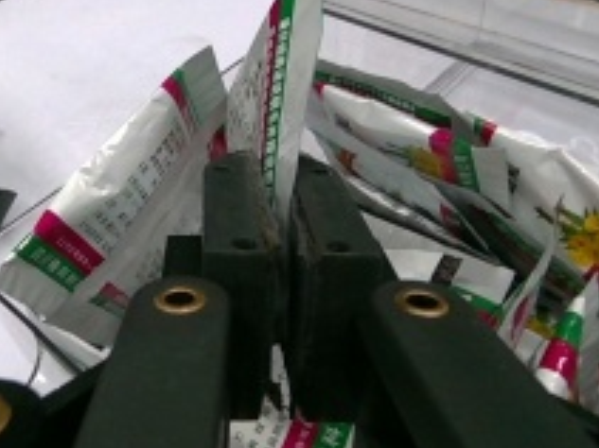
Query: How far are the surface at column 594, row 290 and the surface at column 80, row 202 from each other (centimeters)?
Result: roughly 11.9 cm
Query: Which is at a greater distance from the camera, the surface at column 80, row 202 or the surface at column 86, row 9?
Result: That's the surface at column 86, row 9.
Query: Is the surface at column 197, row 80 or the surface at column 594, row 290 the nearer one?
Result: The surface at column 594, row 290, by the look of it.
Query: Which has the larger distance to the camera, the surface at column 424, row 89 or the surface at column 353, row 350?
Result: I think the surface at column 424, row 89.
Query: how about the surface at column 503, row 236, is it farther than 30 cm from the camera
Write 1 for yes and 0 for no.
Result: 0
